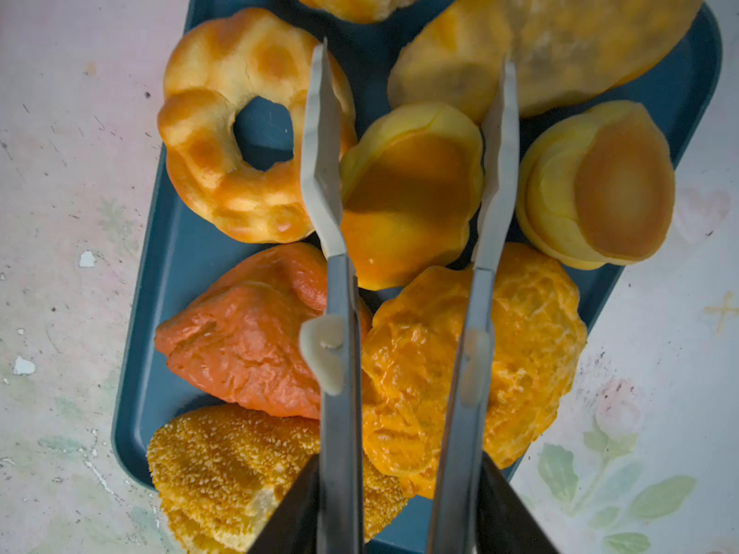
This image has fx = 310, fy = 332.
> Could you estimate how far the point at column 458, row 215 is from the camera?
Around 13.3 centimetres.
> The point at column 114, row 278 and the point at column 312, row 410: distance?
Around 15.7 centimetres.
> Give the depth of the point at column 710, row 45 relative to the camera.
Around 15.3 centimetres.
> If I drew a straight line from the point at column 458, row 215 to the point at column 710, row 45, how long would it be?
Around 16.6 centimetres.
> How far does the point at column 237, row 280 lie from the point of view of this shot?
Around 18.0 centimetres.
